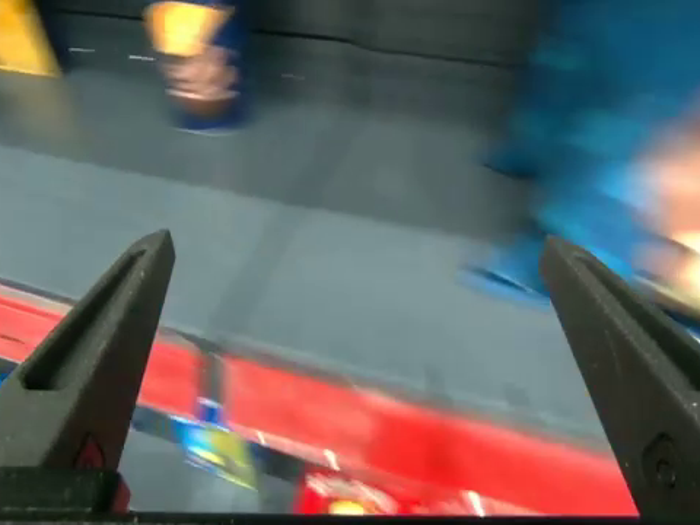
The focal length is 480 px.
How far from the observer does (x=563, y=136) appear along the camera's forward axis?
28.4 centimetres

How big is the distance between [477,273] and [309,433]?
5.69 inches

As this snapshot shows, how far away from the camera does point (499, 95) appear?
1.462 ft

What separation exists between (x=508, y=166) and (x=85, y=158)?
0.352 meters

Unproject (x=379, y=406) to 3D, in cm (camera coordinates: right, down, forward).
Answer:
(1.5, 7.6, 25.6)

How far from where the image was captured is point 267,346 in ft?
0.862

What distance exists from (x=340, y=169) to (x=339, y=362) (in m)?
0.190

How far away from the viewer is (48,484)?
58 millimetres

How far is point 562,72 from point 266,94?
0.292 m

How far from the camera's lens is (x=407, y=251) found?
32.7 cm

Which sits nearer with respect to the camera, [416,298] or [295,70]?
[416,298]

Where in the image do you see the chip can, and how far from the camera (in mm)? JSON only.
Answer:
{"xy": [197, 66], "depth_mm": 384}

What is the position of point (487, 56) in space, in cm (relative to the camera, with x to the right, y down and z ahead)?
(12.0, -18.1, 42.5)

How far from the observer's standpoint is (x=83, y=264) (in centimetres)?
30.1

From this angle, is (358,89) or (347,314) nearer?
(347,314)

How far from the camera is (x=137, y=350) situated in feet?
0.317

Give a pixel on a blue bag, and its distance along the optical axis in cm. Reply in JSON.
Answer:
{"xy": [649, 161], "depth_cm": 25.6}

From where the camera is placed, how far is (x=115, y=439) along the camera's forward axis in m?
0.085
